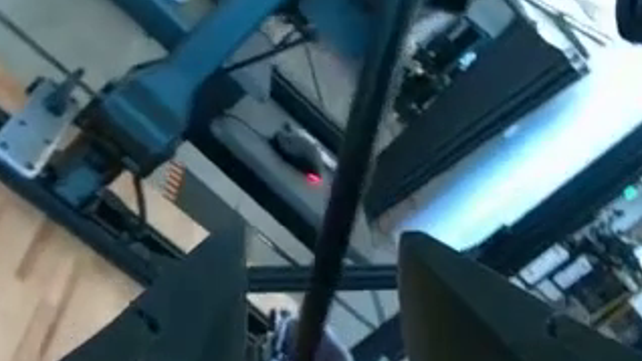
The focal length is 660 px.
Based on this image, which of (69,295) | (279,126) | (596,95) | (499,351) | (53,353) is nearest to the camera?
(499,351)

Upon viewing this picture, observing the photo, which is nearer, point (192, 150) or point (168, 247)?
point (168, 247)

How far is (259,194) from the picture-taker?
97.5 centimetres

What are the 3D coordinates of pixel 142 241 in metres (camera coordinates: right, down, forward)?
(-0.184, 0.062, 0.663)

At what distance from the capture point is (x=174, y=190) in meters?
0.87

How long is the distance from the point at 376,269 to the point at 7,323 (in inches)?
13.70

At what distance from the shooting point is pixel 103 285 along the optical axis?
599 millimetres

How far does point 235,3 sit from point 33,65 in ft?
7.02

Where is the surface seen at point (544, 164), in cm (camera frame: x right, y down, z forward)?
(132.1, -10.2, 400.8)

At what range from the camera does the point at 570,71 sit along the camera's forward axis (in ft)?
13.07

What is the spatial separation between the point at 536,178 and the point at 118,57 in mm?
2507

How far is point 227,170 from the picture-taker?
3.132ft

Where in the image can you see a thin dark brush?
(372, 77)

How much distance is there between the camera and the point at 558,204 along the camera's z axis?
64.4 centimetres

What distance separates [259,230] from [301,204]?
7.8 centimetres

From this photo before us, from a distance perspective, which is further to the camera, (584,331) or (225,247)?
(225,247)

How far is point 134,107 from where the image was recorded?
55.3 cm

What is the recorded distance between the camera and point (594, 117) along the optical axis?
399.5 cm
